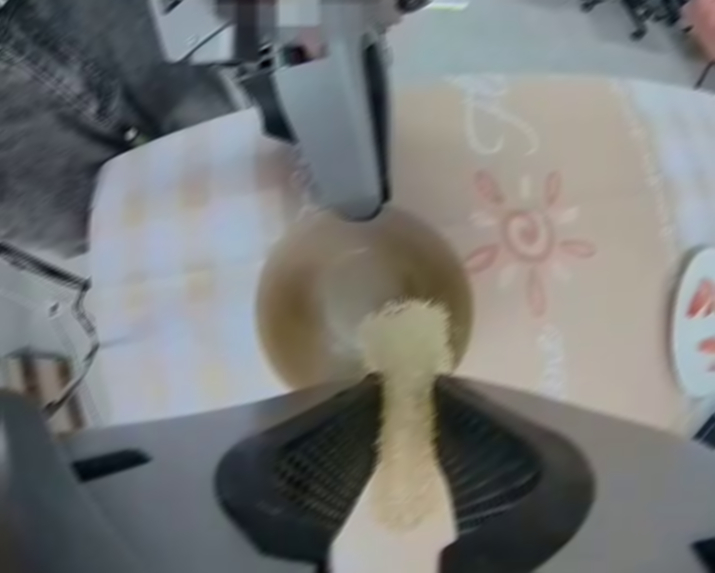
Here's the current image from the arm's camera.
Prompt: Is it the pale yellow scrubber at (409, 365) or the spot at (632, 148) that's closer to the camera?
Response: the pale yellow scrubber at (409, 365)

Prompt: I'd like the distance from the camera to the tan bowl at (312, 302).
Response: around 181 mm

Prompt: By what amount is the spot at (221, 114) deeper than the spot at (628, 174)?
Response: around 170 mm

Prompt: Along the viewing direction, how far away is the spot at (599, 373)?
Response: around 171 mm

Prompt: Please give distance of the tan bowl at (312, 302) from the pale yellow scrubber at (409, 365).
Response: around 88 mm

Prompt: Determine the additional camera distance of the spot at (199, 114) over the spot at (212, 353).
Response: around 88 mm

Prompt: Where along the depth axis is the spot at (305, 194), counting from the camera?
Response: around 200 mm

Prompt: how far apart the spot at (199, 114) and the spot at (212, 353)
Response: around 299 mm

